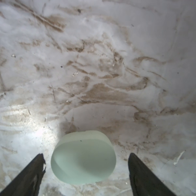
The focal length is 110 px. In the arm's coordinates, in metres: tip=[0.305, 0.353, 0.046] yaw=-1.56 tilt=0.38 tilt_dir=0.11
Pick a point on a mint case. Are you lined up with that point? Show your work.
Mint case: pixel (83, 157)
Where the gripper would land: (85, 159)
Gap right in the picture: about -0.002 m
Gap up in the picture: about 0.002 m
Picture right, in the arm's axes = (cos(yaw), sin(yaw)) = (cos(-1.56), sin(-1.56)) = (0.011, -1.000)
Picture up, in the arm's axes = (-sin(yaw), cos(yaw)) = (1.000, 0.011)
Move = gap right * picture right + gap up * picture up = -0.002 * (0.011, -1.000) + 0.002 * (1.000, 0.011) = (0.002, 0.002) m
Target = tip + move = (0.305, 0.353) + (0.002, 0.002) = (0.307, 0.355) m
Distance to move = sqrt(0.002^2 + 0.002^2) = 0.003 m
Lined up (within 0.02 m)? 0.003 < 0.02, so yes
